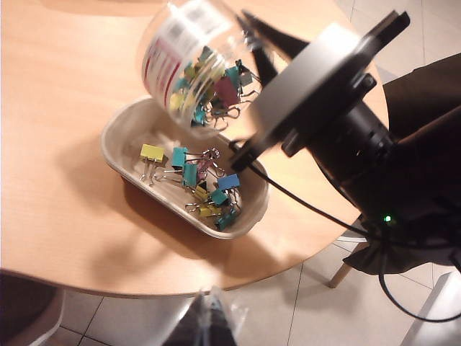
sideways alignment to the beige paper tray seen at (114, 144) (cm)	left by 12
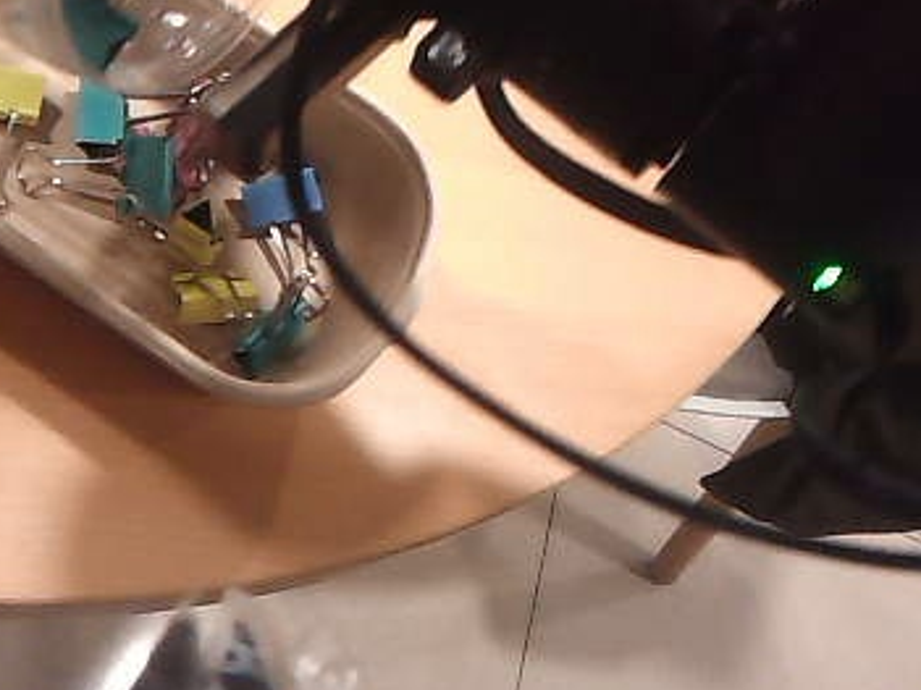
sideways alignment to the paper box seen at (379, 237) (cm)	right by 3
